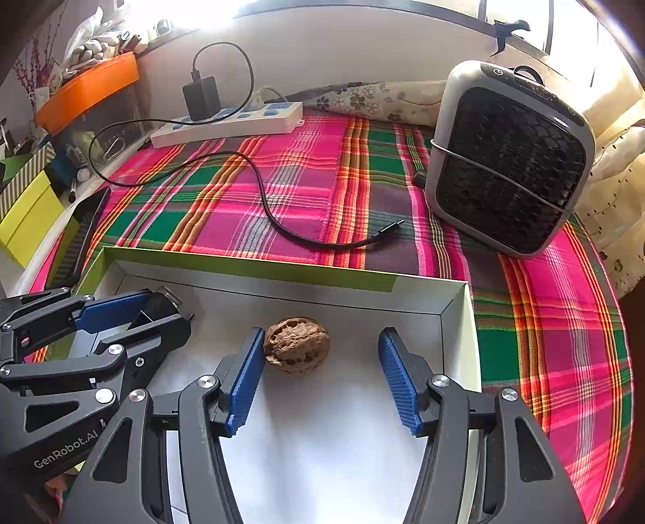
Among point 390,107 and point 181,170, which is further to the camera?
point 390,107

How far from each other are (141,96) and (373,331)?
24.57 inches

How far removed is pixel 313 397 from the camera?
0.11m

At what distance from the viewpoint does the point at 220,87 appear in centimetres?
33.9

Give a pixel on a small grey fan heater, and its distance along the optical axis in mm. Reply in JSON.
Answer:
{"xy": [510, 161], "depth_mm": 110}

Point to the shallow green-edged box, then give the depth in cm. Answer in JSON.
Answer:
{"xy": [250, 267], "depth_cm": 12.5}

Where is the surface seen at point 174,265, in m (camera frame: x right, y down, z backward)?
(-0.090, -0.003, -0.135)

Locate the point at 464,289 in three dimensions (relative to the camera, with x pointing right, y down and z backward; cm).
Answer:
(7.0, 0.9, -10.7)

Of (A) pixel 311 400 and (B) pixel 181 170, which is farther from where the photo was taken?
(B) pixel 181 170

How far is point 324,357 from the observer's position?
111 mm

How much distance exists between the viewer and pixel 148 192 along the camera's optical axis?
9.03 inches

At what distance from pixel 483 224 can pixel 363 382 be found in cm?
13.7

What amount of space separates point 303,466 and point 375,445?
0.118 feet

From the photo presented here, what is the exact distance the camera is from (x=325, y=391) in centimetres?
11.3

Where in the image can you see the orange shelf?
[87, 91]

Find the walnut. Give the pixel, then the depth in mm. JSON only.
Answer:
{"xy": [296, 346], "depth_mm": 104}

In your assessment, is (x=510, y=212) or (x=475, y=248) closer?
(x=510, y=212)

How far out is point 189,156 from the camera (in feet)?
0.90

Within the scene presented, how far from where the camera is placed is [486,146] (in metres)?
0.12

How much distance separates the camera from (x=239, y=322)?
5.33 inches

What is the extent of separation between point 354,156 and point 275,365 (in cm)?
22.6
